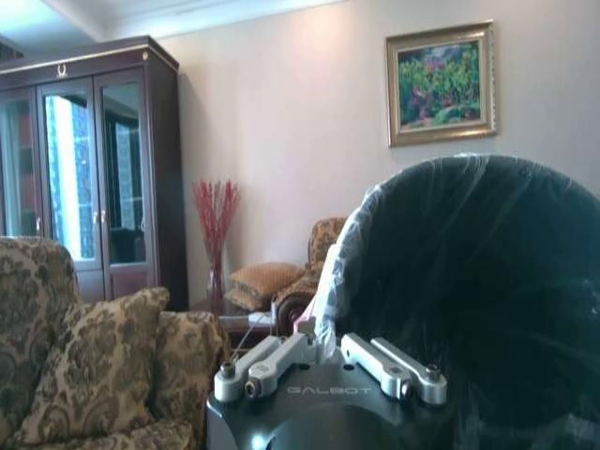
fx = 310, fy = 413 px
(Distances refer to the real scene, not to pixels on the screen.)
Q1. Estimate the distance that separates point (494, 117) and point (511, 22).
A1. 0.56 m

Q2. Where along the depth axis is point (450, 183), counting from the camera?
A2. 0.21 m

Q3. how far away is point (224, 255) from the camera in this shot
A3. 2.67 m

Q4. Let me know the depth of point (81, 73).
A4. 2.39 m

